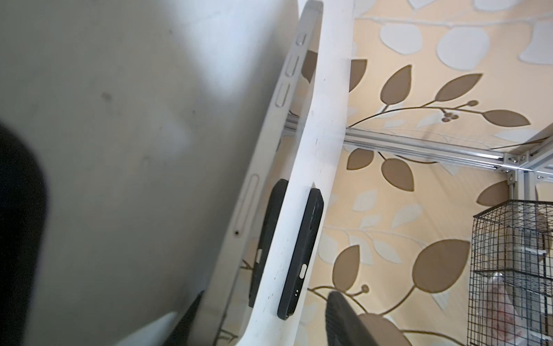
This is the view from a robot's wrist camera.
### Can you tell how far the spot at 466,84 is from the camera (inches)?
17.1 in

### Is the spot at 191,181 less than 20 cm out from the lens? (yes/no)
yes

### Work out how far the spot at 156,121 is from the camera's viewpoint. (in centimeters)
6.0 cm

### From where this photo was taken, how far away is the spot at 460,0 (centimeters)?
32.9 cm

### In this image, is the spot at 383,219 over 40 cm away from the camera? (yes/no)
yes

